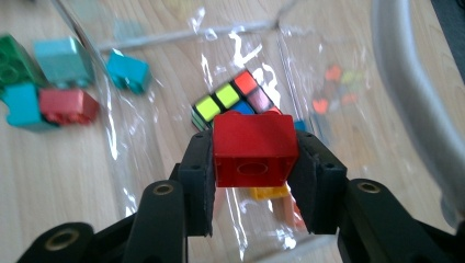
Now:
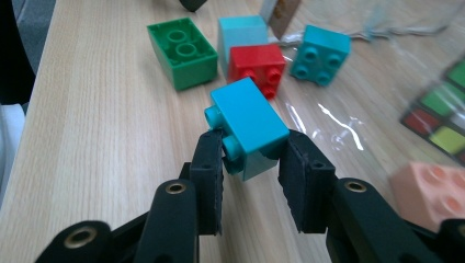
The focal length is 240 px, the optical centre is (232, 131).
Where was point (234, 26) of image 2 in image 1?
[46, 53]
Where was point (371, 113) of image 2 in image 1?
[171, 118]
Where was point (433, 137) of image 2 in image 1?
hidden
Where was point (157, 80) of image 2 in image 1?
out of view
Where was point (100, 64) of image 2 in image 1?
out of view
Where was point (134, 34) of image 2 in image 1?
out of view
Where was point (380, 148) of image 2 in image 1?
[166, 146]
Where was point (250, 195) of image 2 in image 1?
[64, 180]
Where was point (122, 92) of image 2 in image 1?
out of view
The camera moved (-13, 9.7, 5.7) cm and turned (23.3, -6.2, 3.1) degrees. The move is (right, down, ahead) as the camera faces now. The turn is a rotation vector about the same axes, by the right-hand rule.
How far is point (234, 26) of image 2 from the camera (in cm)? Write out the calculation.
Same point in image 1: (46, 53)
Lens distortion: small
With the camera's turn undone = (46, 53) rotated by (-23.3, 6.2, -3.1) degrees = (89, 164)
Disparity in x = 89 − 234 = -145 px
Pixels from centre = 89 − 232 = -143 px
Depth = (focal length × move right − pixels from centre × move ahead) ÷ disparity = (240 × (-13) − (-143) × 5.7) ÷ (-145) = (-3120 − (-815.1)) ÷ (-145) = -2304.9 ÷ (-145) = 15.9 cm
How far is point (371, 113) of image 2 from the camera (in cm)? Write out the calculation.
Same point in image 1: (171, 118)
Lens distortion: small
With the camera's turn undone = (171, 118) rotated by (-23.3, 6.2, -3.1) degrees = (197, 221)
Disparity in x = 197 − 371 = -174 px
Pixels from centre = 197 − 232 = -35 px
Depth = (focal length × move right − pixels from centre × move ahead) ÷ disparity = (240 × (-13) − (-35) × 5.7) ÷ (-174) = (-3120 − (-199.5)) ÷ (-174) = -2920.5 ÷ (-174) = 16.8 cm
